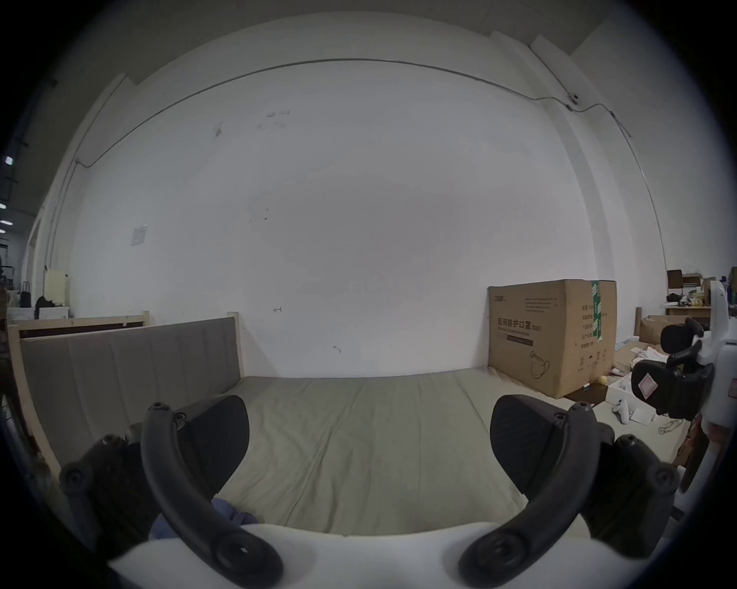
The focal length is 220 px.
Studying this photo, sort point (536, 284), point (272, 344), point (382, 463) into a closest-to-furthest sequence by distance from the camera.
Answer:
point (382, 463), point (536, 284), point (272, 344)

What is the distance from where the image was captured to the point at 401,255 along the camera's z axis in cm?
119.2

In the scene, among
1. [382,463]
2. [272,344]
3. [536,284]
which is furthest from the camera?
[272,344]

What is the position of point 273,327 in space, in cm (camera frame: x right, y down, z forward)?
(-53.1, 18.0, 114.0)

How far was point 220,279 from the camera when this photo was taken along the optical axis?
1124 mm

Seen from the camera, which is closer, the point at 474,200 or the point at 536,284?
the point at 536,284

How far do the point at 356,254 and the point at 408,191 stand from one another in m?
0.505

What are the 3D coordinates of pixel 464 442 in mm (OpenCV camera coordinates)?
(276, 425, 498)

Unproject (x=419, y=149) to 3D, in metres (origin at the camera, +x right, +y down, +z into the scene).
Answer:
(0.338, -0.970, 1.218)

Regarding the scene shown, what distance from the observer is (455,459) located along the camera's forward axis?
0.433 m

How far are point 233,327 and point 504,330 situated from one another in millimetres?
1500

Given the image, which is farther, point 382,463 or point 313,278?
point 313,278

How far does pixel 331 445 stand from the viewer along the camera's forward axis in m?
0.534

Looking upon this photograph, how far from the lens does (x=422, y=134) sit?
1.223 m

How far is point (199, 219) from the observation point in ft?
3.680

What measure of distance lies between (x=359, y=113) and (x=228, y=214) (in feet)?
3.749

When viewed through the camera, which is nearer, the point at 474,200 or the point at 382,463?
the point at 382,463

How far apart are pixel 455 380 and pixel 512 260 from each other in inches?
34.50

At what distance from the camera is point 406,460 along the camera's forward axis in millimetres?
455

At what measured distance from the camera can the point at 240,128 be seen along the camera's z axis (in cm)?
115.1

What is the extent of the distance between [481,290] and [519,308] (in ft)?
1.031

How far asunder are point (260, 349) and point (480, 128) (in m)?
2.237

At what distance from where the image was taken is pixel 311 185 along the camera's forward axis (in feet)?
3.845
